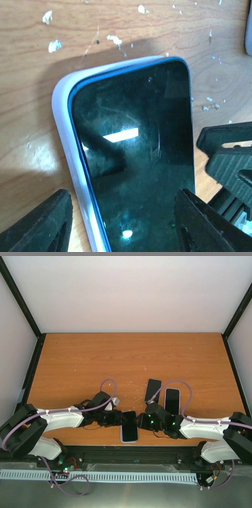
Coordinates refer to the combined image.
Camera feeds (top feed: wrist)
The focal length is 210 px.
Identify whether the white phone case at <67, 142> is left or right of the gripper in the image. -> left
